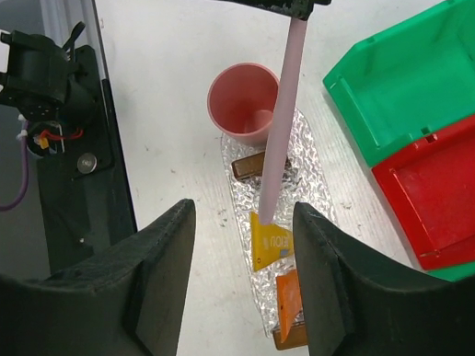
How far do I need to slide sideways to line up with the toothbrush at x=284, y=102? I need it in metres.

0.017 m right.

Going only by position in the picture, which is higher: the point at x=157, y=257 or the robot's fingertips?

The robot's fingertips.

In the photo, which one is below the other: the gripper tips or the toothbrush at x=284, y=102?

The gripper tips.

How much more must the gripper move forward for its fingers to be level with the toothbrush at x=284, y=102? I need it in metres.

About 0.032 m.

